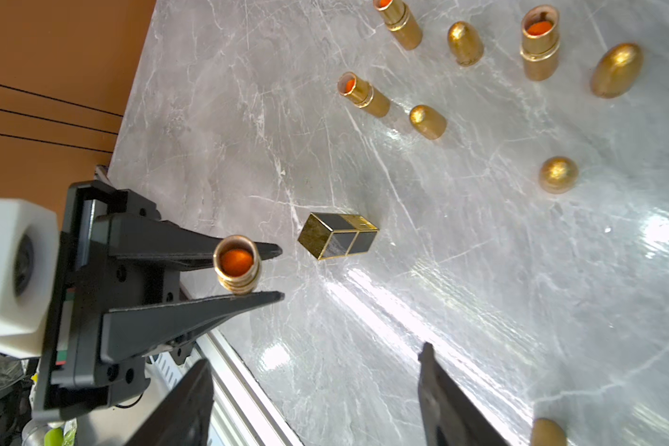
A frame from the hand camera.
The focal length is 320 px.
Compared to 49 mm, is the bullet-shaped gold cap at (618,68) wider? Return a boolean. false
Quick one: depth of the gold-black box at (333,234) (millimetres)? roughly 216 mm
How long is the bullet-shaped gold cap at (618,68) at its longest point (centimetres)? roughly 3 cm
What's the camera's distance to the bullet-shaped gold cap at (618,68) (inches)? roughly 7 in
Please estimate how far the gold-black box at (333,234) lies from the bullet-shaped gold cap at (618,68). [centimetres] roughly 18 cm
